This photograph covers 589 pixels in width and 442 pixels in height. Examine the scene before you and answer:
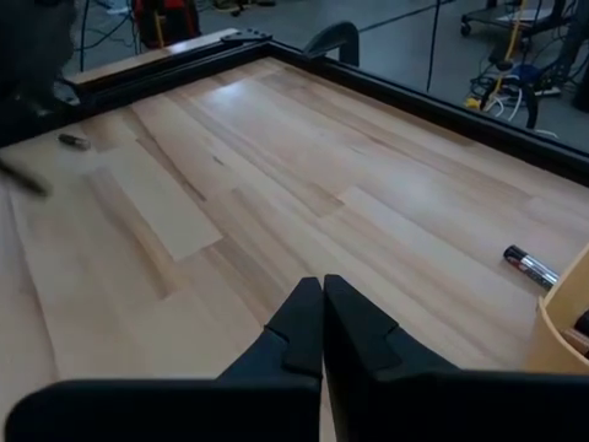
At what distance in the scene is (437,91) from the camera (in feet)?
7.743

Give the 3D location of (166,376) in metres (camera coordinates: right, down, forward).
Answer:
(-0.073, 0.088, 0.221)

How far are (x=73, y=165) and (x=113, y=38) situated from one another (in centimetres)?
347.2

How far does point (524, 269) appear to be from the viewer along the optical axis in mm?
261

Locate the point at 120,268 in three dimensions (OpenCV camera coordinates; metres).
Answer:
(-0.128, 0.035, 0.286)

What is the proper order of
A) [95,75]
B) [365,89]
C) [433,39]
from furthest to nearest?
[433,39] > [95,75] > [365,89]

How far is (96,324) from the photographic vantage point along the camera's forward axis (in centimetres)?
24.9

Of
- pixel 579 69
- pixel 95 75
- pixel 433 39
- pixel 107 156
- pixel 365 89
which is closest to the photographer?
pixel 107 156

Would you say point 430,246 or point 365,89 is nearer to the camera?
point 430,246

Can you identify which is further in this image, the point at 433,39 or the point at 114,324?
the point at 433,39

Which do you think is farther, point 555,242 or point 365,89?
point 365,89

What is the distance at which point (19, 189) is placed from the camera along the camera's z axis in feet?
1.225

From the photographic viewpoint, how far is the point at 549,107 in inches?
83.93

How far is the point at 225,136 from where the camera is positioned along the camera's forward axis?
0.425 m

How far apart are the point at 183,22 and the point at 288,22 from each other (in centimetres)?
96.1

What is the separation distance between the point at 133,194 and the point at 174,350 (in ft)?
0.576

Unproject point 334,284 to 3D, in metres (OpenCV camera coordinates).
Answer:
(0.010, 0.015, 0.098)

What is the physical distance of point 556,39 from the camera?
102.75 inches

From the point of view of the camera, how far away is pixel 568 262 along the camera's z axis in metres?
0.269

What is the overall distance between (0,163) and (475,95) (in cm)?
234.8

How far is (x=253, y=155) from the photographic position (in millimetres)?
393

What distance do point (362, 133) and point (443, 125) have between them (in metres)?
0.080

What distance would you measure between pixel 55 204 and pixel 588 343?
0.404m
